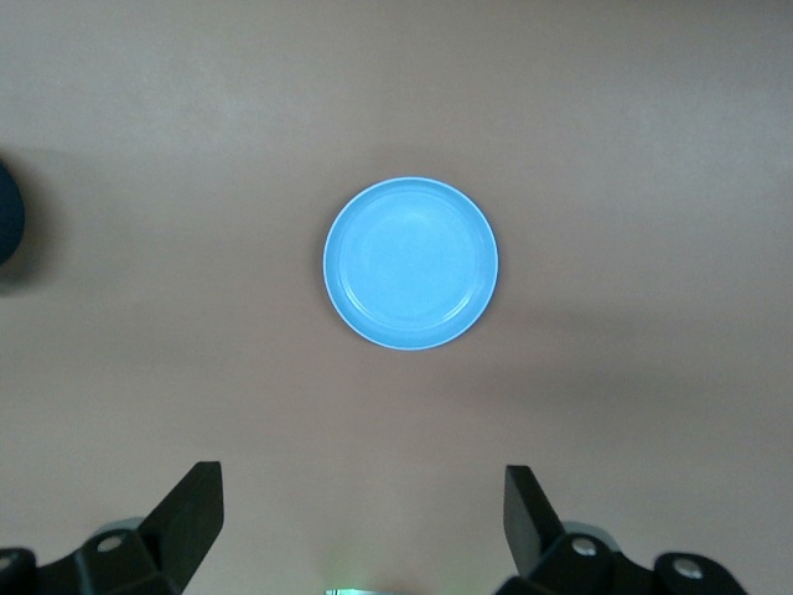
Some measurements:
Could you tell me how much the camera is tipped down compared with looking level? About 77 deg
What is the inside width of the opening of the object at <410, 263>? About 186mm
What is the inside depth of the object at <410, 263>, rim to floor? About 12mm
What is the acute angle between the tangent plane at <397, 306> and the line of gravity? About 89 deg
